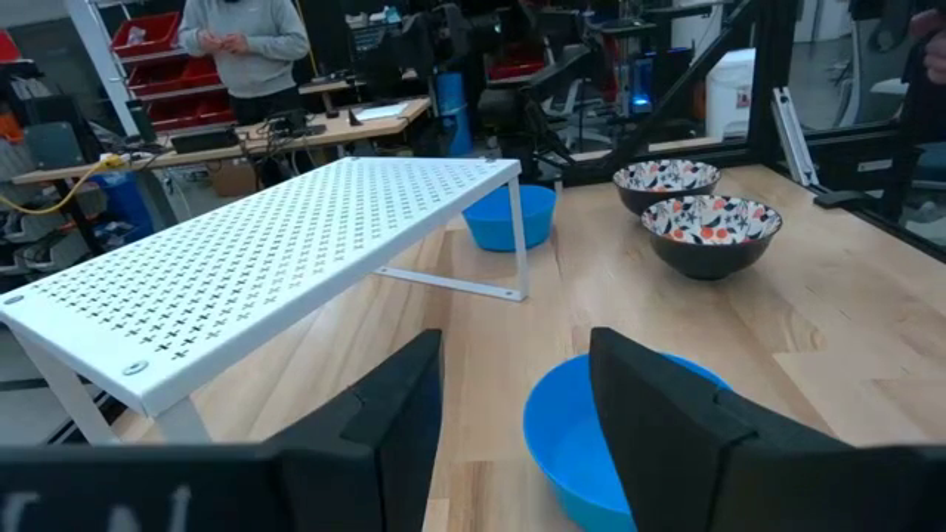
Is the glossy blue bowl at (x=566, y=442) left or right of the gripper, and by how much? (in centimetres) right 4.5 cm
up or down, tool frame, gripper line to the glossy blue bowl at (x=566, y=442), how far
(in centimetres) down 14.6 cm
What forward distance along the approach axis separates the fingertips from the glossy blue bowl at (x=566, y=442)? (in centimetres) about 14.6 cm
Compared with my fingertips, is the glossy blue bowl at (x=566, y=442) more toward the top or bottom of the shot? bottom
